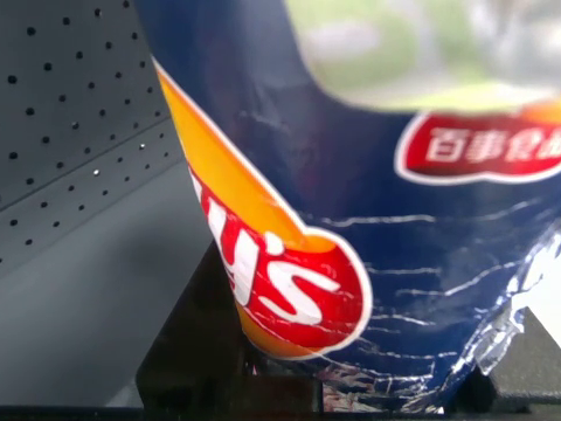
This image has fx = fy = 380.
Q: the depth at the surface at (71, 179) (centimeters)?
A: about 32.5 centimeters
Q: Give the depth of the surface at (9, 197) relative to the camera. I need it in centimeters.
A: about 29.3 centimeters
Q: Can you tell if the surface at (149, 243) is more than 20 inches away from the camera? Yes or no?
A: no
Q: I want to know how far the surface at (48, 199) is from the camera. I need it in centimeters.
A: about 31.6 centimeters
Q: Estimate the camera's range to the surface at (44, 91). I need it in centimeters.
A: about 28.1 centimeters
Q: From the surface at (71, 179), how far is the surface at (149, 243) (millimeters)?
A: about 80 millimeters
